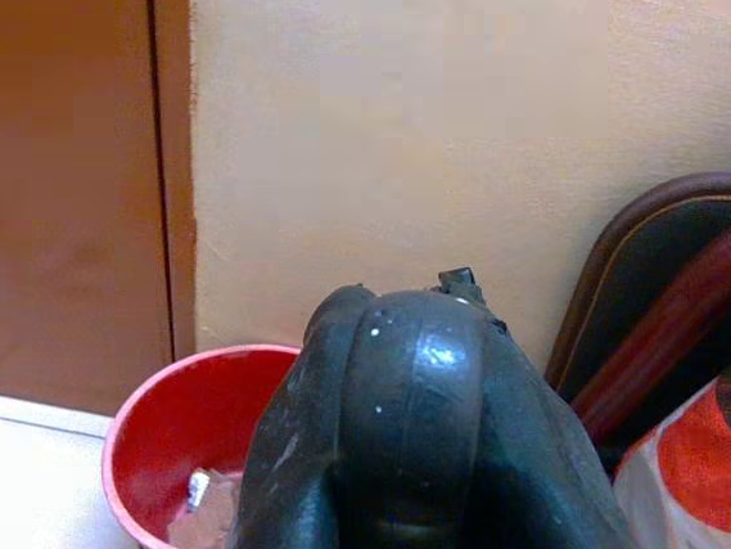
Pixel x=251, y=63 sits 48 cm from the camera.
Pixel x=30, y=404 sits 88 cm from the camera.
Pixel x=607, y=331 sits 53 cm from the camera.
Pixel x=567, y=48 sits 44 cm from the camera.
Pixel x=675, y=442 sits 45 cm from the camera.
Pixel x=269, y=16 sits 45 cm from the camera.
